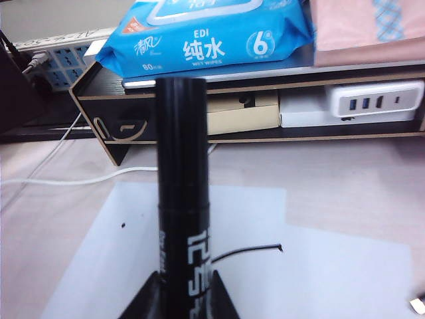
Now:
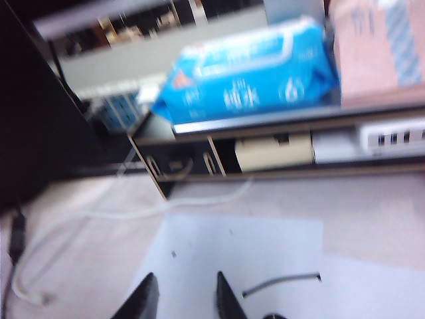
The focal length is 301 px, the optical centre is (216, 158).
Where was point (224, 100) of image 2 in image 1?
[184, 52]
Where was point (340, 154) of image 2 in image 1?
[307, 119]
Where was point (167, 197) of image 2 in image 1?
[118, 162]
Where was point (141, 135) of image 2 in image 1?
[86, 90]
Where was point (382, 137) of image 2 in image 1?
[354, 101]
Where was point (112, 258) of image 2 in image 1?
[52, 230]
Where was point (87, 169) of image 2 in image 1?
[27, 131]
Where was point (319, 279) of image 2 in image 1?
[280, 250]
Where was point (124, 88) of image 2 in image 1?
[71, 40]
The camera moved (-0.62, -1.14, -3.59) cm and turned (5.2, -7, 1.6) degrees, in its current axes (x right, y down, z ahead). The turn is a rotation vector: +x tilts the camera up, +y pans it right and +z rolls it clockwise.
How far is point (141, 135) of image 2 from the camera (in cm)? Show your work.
In image 1: (86, 90)
Lens distortion: small
Corrected for the turn = (86, 90) rotated by (-5.2, 7, -1.6) degrees = (128, 123)
Parallax in x = 128 - 141 = -13 px
Pixels from centre = 128 - 216 = -88 px
Depth = (focal length × move right - pixels from centre × move ahead) / parallax = (301 × (-0.62) - (-88) × (-3.59)) / (-13) = (-186.62 - 315.92) / (-13) = -502.54 / (-13) = 38.7 cm
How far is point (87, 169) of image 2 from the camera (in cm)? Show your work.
In image 1: (27, 131)
Lens distortion: small
Corrected for the turn = (27, 131) rotated by (-5.2, 7, -1.6) degrees = (75, 164)
Parallax in x = 75 - 87 = -12 px
Pixels from centre = 75 - 216 = -141 px
Depth = (focal length × move right - pixels from centre × move ahead) / parallax = (301 × (-0.62) - (-141) × (-3.59)) / (-12) = (-186.62 - 506.19) / (-12) = -692.81 / (-12) = 57.7 cm
